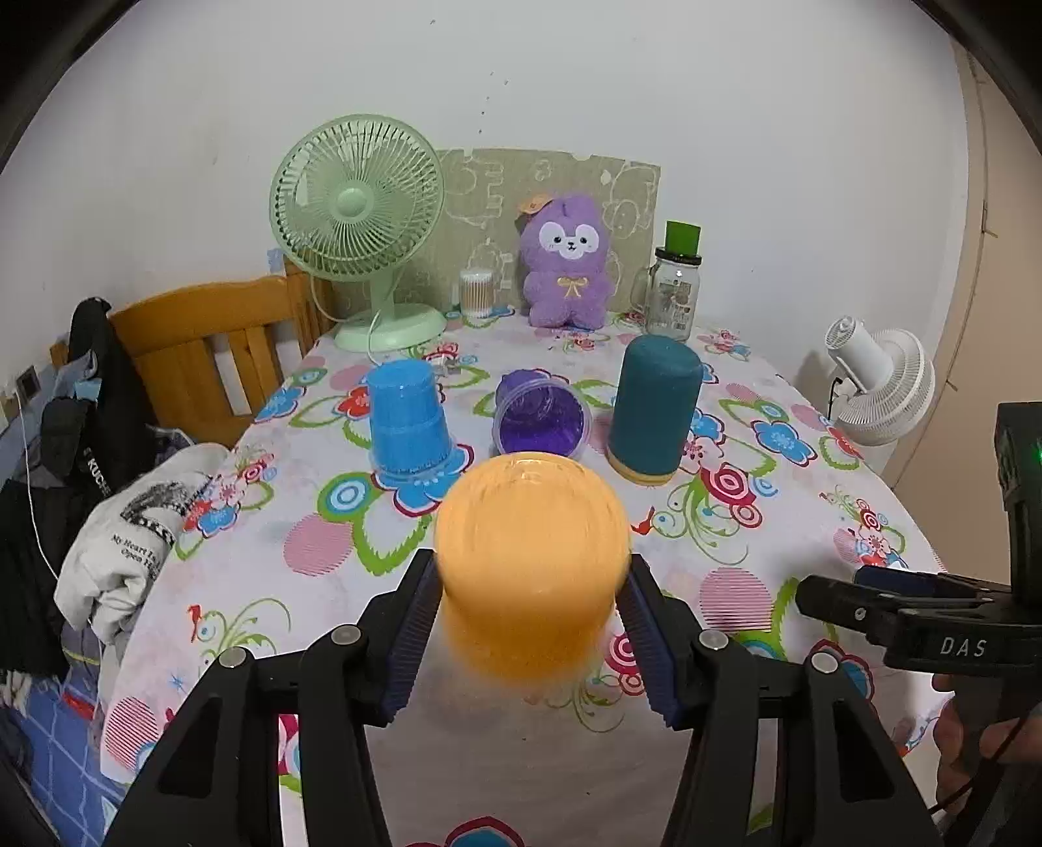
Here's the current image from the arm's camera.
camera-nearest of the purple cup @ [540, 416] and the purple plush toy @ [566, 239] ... purple cup
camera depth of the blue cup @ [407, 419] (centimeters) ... 29
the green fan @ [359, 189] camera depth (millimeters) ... 349
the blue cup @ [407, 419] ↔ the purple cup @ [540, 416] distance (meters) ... 0.14
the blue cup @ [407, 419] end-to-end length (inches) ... 4
